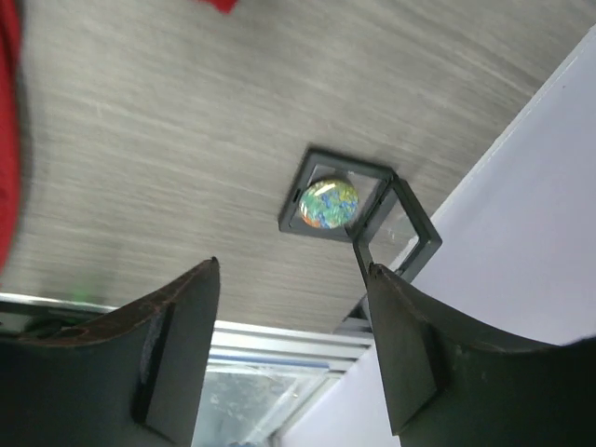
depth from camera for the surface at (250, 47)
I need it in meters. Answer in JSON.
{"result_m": 0.197}

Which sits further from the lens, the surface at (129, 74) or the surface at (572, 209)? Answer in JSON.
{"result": "surface at (572, 209)"}

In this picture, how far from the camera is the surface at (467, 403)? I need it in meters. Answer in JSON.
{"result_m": 0.063}

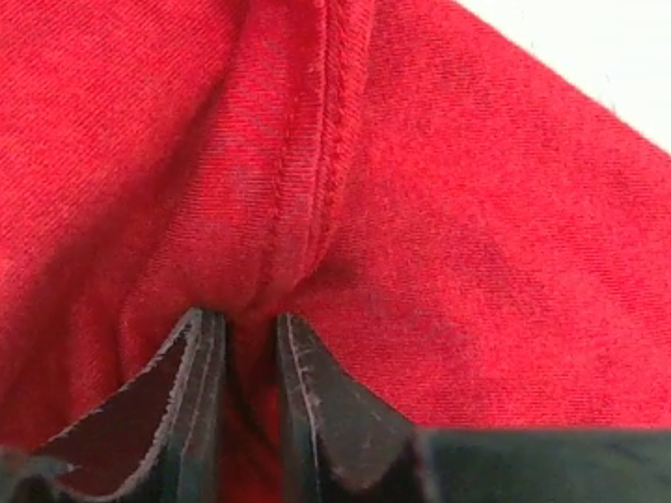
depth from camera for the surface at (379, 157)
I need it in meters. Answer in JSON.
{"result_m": 0.134}

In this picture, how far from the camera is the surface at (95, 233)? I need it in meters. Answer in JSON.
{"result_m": 0.135}

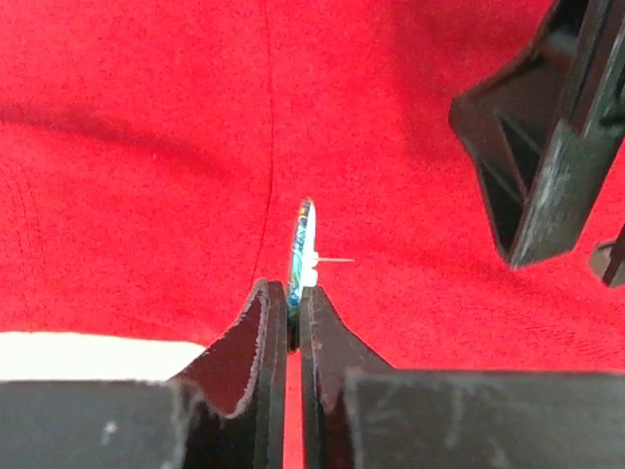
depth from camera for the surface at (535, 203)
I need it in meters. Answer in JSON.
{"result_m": 0.139}

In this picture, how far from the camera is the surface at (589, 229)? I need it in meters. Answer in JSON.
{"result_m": 0.241}

